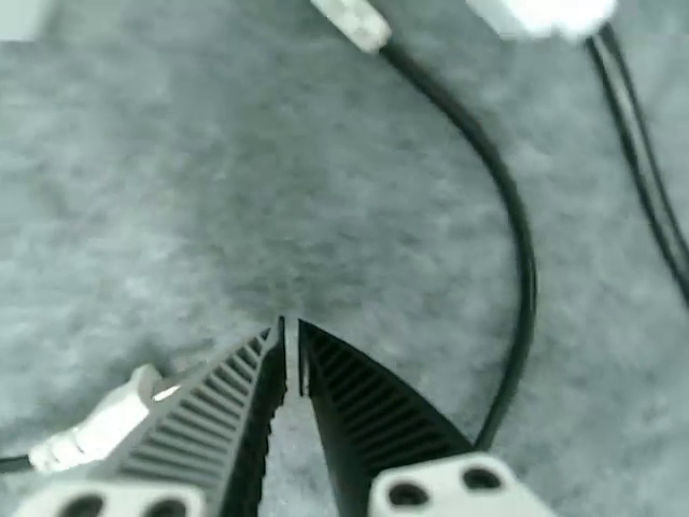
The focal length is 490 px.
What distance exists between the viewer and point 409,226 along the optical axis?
109mm

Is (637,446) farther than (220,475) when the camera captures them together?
Yes

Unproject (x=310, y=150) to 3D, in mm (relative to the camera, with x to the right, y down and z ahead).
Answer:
(-5, -22, 102)

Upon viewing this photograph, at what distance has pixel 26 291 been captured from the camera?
11.5cm

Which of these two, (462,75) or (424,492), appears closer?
(424,492)

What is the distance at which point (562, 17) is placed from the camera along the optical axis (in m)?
0.089

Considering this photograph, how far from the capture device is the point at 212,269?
11.3cm

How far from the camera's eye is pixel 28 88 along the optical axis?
97 millimetres

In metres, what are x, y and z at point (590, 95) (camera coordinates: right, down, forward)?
(0.051, -0.031, 0.098)

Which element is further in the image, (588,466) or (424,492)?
(588,466)

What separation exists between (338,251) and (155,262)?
0.042 meters

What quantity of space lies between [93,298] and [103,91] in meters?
0.048

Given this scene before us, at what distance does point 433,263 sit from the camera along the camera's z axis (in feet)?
0.369

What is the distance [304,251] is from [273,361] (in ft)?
0.083

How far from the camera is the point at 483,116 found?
3.91 inches

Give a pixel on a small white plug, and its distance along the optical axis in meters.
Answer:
(98, 425), 0.112 meters

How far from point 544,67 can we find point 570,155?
0.063 feet

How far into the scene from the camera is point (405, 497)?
7.2 centimetres
